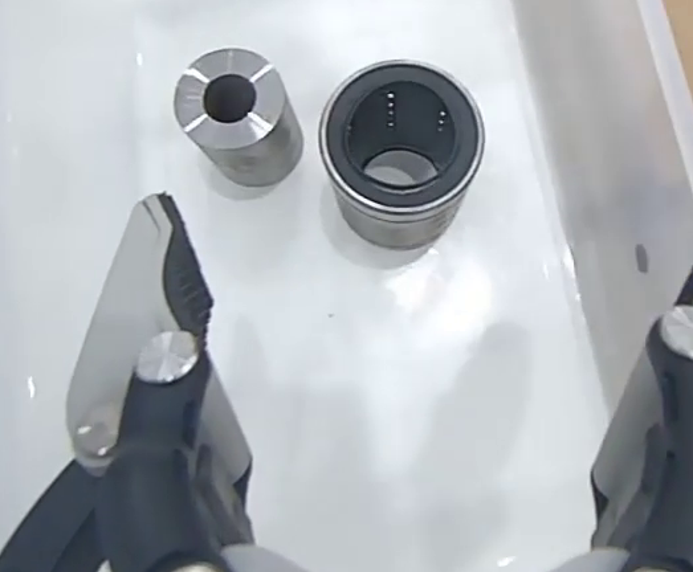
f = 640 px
1. The spot at <351, 486> to the spot at <380, 101>, how far? Answer in mm. Roughly is fine. Just the number.
142
2. Looking at this photo, what's the depth of the spot at <473, 408>? Answer in mm. Roughly is fine. Just the number.
250
3. Estimate the distance between the camera and the spot at <573, 61>. Answer in mm. Roughly is fine. Just the number.
222
4. Compute the depth of the spot at <285, 156> in camera coordinates. Answer in mm. Roughly is fine. Just the number.
248
